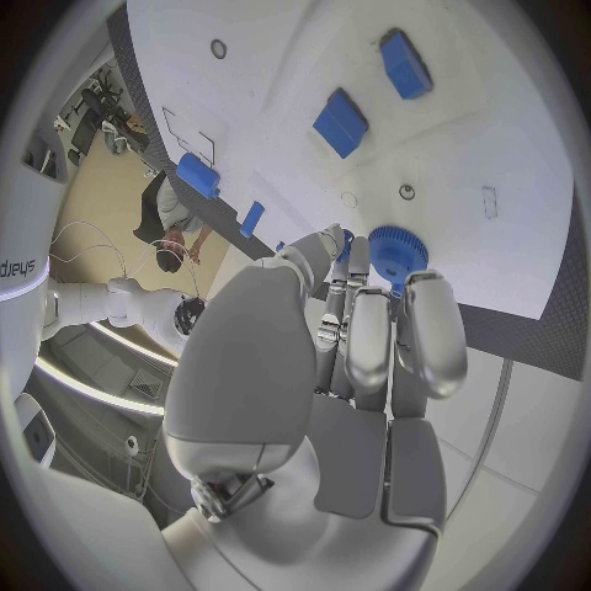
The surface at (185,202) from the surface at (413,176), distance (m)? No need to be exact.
Roughly 0.65 m.
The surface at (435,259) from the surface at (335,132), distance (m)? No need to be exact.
Roughly 0.12 m.
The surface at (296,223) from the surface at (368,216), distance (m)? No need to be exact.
Roughly 0.09 m.
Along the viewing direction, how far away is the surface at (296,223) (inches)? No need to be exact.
Roughly 8 in.
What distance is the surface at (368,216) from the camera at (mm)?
Somewhere near 132 mm.
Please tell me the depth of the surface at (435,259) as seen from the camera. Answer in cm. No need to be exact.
12 cm from the camera.
